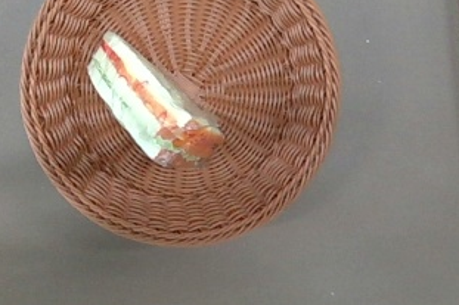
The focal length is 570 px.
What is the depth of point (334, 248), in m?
0.620
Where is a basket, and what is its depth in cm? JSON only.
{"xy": [59, 127], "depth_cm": 55.4}
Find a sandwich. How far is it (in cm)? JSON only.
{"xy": [152, 100], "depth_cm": 47.4}
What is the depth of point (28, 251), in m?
0.616
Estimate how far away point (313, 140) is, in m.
0.539
